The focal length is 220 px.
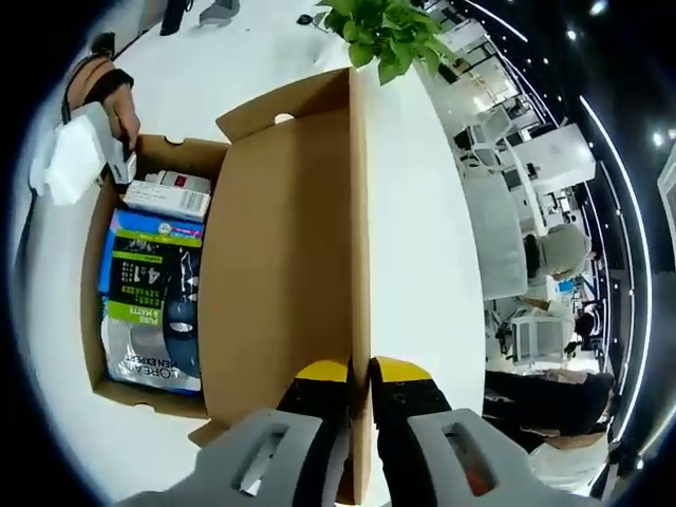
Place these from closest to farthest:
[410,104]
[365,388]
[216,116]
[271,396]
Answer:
[365,388] → [271,396] → [216,116] → [410,104]

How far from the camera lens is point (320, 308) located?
0.449 ft

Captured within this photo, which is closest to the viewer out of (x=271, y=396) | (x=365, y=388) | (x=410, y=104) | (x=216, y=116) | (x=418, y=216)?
(x=365, y=388)

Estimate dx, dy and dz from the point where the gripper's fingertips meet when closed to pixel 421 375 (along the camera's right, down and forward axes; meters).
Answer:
(0.019, -0.004, -0.043)

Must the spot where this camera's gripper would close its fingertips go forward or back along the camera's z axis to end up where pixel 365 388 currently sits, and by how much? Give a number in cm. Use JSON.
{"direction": "back", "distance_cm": 3.4}

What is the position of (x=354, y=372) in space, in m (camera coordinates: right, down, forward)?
(0.001, 0.053, 0.094)

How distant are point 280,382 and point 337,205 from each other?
0.132 meters

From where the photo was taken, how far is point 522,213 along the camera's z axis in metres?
1.950

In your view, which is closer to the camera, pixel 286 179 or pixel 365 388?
pixel 365 388

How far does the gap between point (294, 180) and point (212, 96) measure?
33.3cm

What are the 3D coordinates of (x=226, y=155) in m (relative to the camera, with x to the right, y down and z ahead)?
(-0.138, -0.113, 0.199)

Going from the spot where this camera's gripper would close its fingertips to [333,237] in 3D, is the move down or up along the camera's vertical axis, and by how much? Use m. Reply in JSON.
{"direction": "up", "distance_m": 0.069}

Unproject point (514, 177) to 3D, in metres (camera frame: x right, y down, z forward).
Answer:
(2.009, -0.988, 2.073)

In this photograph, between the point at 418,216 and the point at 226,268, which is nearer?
the point at 226,268

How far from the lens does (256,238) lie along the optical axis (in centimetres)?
16.2

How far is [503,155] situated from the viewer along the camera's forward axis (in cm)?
213.1

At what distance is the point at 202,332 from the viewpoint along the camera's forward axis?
0.163 meters

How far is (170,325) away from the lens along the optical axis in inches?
6.33

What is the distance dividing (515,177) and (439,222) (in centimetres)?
247.3

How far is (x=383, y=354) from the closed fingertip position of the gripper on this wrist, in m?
0.295

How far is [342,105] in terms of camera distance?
173 millimetres

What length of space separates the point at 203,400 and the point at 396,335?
0.354m

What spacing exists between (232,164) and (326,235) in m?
0.141

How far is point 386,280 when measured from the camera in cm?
42.3

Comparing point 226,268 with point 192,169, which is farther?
point 192,169

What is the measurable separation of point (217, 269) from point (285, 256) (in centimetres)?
7.4

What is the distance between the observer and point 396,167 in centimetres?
51.1
